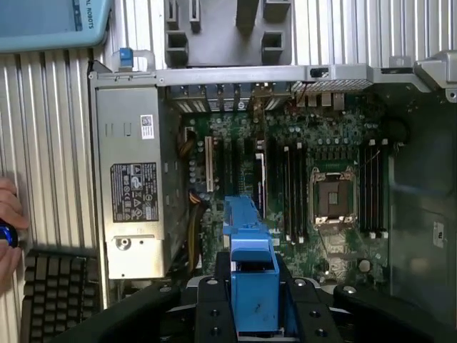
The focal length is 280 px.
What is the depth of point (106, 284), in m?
0.310
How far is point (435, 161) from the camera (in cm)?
34.2
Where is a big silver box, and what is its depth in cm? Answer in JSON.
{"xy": [141, 248], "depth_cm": 31.0}
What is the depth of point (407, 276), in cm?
41.4
